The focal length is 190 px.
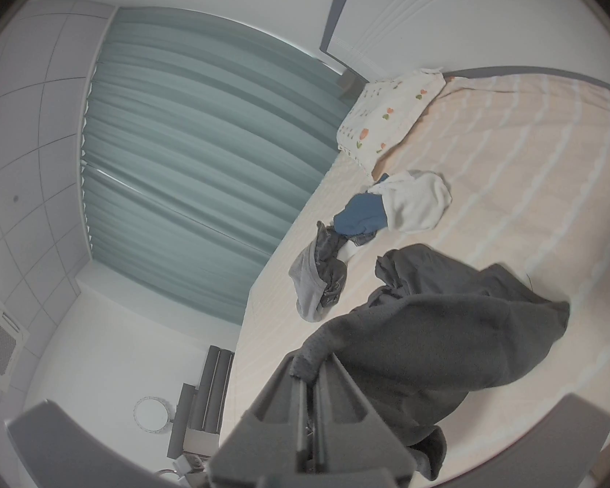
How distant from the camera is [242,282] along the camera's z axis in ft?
7.309

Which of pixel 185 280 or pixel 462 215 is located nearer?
pixel 462 215

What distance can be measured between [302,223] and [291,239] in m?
0.149

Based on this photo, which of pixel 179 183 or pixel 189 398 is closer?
pixel 179 183

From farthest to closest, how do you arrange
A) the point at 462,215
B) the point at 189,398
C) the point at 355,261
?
the point at 189,398
the point at 355,261
the point at 462,215

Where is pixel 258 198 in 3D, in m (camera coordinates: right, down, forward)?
(-0.414, -0.401, 1.624)

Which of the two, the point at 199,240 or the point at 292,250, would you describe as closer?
the point at 292,250

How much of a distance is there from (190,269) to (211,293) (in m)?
0.471

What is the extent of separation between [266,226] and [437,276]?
1.642 m

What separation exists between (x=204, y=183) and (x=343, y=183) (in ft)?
4.201

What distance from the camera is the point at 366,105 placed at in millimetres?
760

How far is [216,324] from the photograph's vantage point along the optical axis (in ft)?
8.642

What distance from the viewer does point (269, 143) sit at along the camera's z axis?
1368 millimetres

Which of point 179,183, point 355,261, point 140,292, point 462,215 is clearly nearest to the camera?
point 462,215

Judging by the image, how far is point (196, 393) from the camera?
1.805m

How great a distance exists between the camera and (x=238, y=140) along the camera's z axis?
1337 millimetres

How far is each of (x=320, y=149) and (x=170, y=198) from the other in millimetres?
1459

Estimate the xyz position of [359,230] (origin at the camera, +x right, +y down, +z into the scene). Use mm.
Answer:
(147, -36, 493)

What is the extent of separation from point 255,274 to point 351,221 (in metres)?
1.847

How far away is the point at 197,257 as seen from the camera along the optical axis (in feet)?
6.530

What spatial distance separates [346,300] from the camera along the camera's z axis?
18.75 inches

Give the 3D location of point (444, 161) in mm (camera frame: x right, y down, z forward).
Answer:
(319, -192, 355)

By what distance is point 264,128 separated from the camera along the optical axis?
1302 mm
